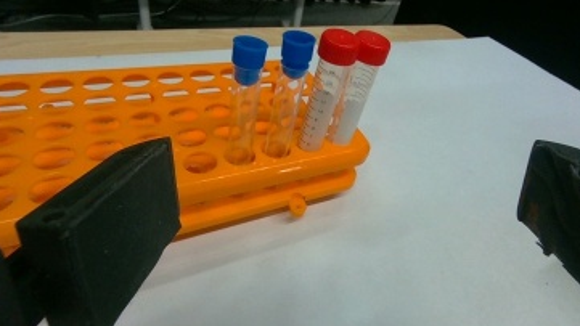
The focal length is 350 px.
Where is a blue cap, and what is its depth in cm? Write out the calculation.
Position in the image: (296, 39)
Edges: (298, 31), (298, 77)
Apparent size = 77 − 31 = 46 px
Physical size ≈ 2.3 cm
Distance = focal length × physical size ÷ apparent size = 350 × 2.3 ÷ 46 = 17.5 cm
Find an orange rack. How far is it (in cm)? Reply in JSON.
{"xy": [58, 118], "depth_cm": 19.8}
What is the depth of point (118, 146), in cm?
19.2
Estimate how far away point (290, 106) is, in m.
0.19
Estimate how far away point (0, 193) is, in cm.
15.8
